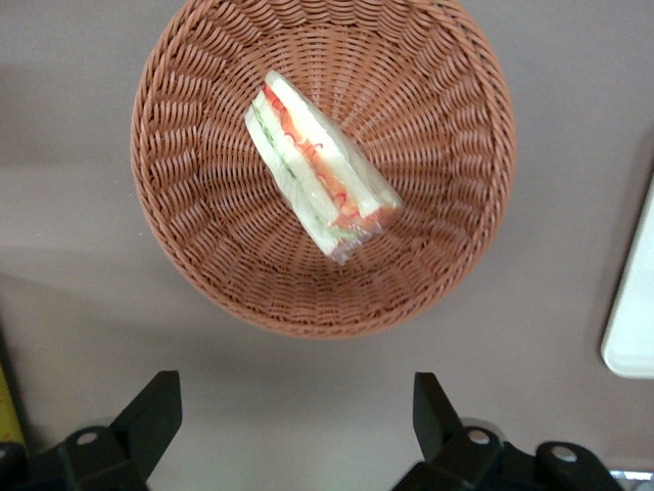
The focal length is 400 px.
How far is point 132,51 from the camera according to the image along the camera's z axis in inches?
12.86

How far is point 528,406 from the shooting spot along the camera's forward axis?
44.3cm

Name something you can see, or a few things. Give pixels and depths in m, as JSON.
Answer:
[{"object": "basket", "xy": [205, 257], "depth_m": 0.351}]

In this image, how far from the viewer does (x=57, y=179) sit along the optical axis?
368 mm

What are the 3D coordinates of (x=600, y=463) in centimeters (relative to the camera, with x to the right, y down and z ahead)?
(6.4, 5.0, 9.4)

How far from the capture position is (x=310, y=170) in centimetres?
25.7

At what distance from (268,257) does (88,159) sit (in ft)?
0.611

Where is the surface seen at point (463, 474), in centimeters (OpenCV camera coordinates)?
(3.0, 5.0, 8.7)

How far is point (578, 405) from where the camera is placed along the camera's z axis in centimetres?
44.0

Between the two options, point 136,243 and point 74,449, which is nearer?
point 74,449

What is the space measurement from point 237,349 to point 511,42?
0.384 m

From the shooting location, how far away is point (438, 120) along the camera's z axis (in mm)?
325

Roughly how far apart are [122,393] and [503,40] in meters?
0.525

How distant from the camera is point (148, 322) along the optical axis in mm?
421

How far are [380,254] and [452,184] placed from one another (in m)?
0.088

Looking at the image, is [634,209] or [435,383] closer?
[435,383]

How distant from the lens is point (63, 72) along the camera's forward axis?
334mm

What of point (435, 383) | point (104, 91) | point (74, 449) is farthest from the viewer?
point (104, 91)
